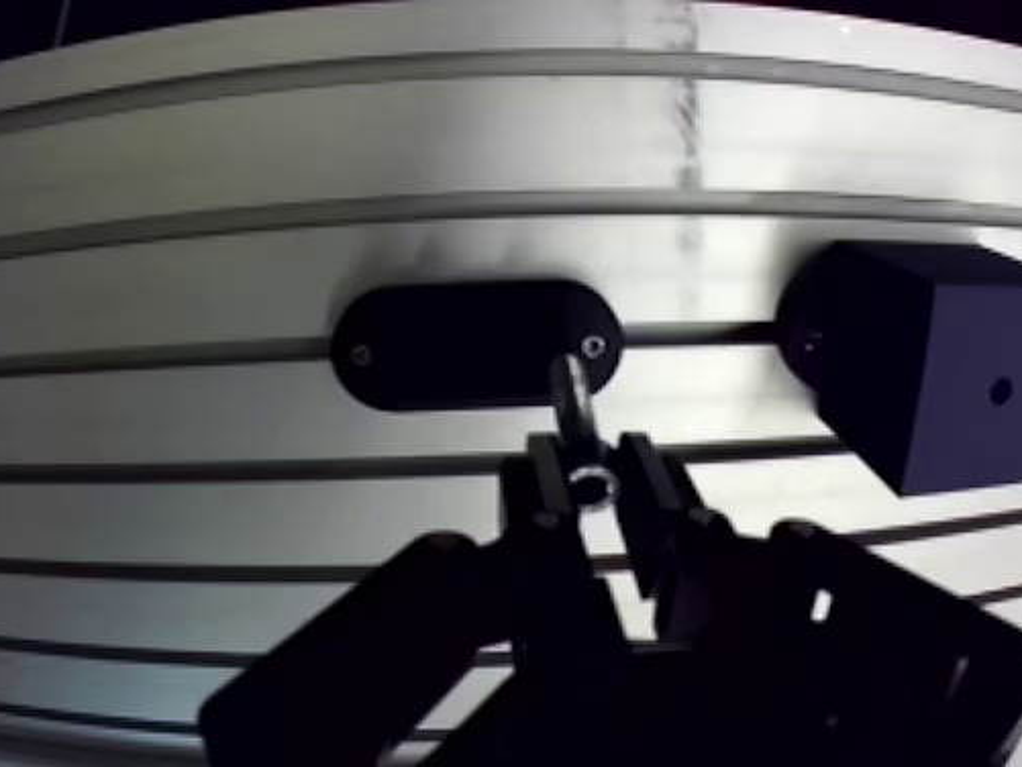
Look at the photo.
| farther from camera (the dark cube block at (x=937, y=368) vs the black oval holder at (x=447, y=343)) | black oval holder |
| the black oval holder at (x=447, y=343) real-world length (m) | 0.106 |
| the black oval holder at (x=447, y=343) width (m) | 0.045 |
